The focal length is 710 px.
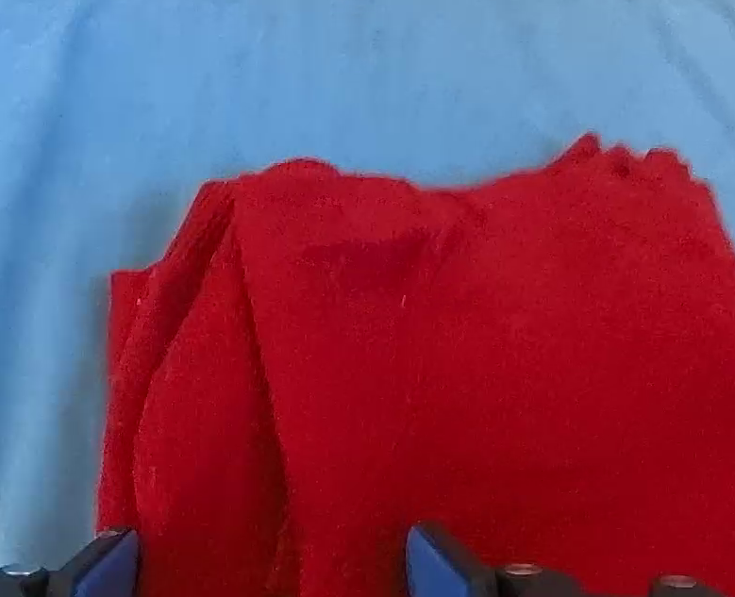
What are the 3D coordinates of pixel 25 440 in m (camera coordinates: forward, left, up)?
(0.180, 0.096, -0.039)

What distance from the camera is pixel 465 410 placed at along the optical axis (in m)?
0.171

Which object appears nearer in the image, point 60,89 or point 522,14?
point 60,89

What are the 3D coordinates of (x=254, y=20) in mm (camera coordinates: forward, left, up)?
(347, 55, 147)

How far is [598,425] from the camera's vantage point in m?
0.173

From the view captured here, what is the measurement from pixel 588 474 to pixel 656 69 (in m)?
0.313

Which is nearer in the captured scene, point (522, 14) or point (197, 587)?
point (197, 587)

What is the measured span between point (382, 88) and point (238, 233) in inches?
5.89

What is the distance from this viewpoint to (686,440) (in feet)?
0.568

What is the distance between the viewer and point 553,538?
15.7 cm

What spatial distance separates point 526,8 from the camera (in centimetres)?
40.9

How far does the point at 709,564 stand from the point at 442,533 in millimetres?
77

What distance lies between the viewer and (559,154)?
1.001ft

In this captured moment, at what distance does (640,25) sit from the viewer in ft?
1.412

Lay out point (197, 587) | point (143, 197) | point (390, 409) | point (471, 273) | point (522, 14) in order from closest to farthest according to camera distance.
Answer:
1. point (197, 587)
2. point (390, 409)
3. point (471, 273)
4. point (143, 197)
5. point (522, 14)

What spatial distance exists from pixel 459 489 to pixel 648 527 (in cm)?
5.1

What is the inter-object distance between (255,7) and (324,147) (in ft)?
0.433

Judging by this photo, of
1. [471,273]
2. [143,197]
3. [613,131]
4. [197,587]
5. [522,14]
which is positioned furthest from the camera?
[522,14]

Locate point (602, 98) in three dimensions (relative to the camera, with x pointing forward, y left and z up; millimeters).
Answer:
(349, -125, 107)

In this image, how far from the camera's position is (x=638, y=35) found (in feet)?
1.372

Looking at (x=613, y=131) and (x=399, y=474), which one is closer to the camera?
(x=399, y=474)

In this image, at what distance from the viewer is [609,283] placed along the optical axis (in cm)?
20.5

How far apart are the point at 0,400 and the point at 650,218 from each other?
219 mm
